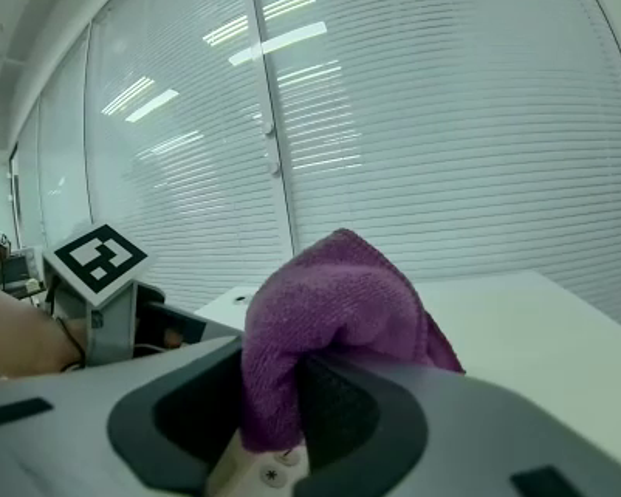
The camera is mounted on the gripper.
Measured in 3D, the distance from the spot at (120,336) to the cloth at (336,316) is 12.9 cm.
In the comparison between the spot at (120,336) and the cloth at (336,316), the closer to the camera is the cloth at (336,316).
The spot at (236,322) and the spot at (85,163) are 126.5 cm apart.
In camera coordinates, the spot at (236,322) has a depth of 47.7 cm.
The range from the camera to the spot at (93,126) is 78.4 cm.
